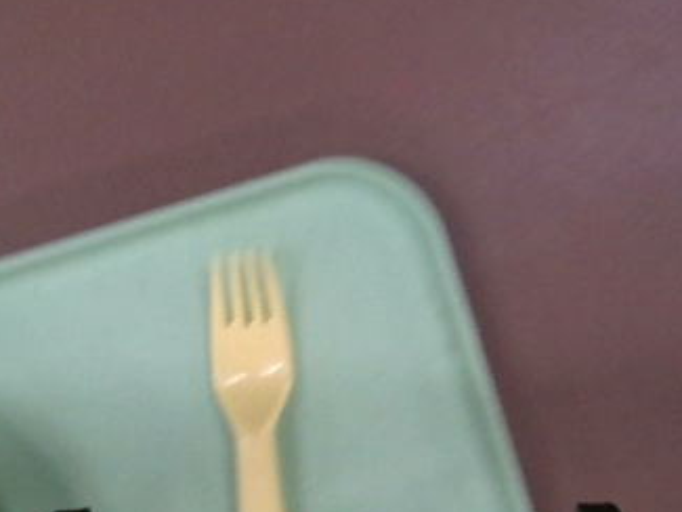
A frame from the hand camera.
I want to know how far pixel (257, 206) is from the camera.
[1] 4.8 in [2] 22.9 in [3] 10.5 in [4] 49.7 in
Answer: [3] 10.5 in
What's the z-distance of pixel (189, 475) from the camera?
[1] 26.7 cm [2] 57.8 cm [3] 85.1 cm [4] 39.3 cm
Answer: [1] 26.7 cm
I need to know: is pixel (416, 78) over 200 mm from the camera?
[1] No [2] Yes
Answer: [2] Yes
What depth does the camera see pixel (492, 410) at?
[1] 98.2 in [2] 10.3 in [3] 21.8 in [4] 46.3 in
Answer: [2] 10.3 in
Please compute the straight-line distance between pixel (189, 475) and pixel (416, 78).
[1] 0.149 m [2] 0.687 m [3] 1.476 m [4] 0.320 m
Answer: [1] 0.149 m
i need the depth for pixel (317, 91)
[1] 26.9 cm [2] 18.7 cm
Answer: [1] 26.9 cm
